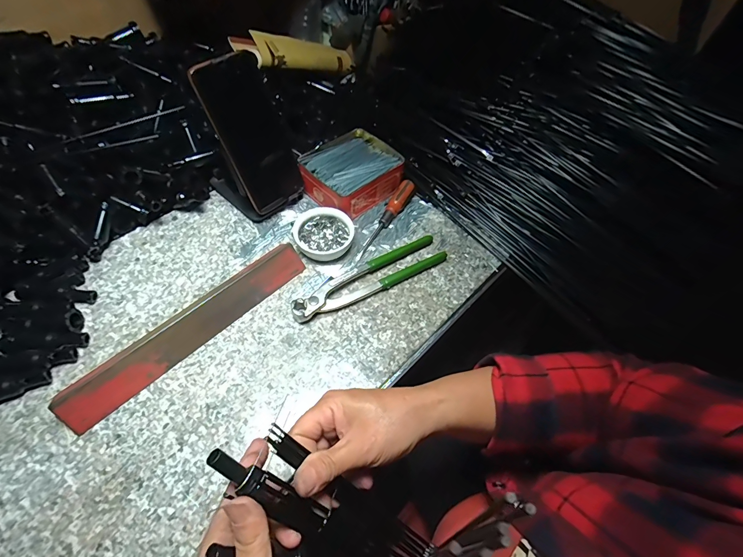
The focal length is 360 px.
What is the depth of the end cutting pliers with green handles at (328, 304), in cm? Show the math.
Opposite edges: (296, 321), (445, 252)
True size ~ 19.3 cm
Size in the image = sqrt((445 - 296)**2 + (321 - 252)**2) = 164 px
Depth = focal length * true size / size in the image = 360 * 19.3 / 164 = 42.4 cm
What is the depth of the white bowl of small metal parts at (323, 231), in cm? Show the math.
Opposite edges: (291, 232), (355, 232)
True size ~ 7.9 cm
Size in the image = 355 - 291 = 64 px
Depth = focal length * true size / size in the image = 360 * 7.9 / 64 = 44.4 cm
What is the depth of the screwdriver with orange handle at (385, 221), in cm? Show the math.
Opposite edges: (411, 181), (357, 261)
True size ~ 12.7 cm
Size in the image = sqrt((411 - 357)**2 + (261 - 181)**2) = 97 px
Depth = focal length * true size / size in the image = 360 * 12.7 / 97 = 47.1 cm
